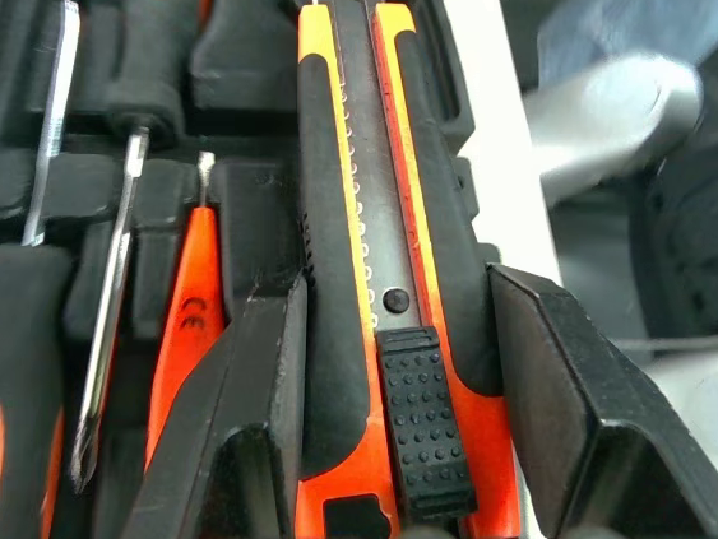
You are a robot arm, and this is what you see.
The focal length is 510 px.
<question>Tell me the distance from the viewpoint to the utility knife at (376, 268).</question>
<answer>~4.4 inches</answer>
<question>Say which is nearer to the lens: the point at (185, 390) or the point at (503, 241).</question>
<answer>the point at (185, 390)</answer>
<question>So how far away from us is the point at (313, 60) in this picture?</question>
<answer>~5.5 inches</answer>
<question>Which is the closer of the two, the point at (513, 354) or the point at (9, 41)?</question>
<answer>the point at (513, 354)</answer>
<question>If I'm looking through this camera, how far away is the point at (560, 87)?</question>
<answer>~15.3 inches</answer>
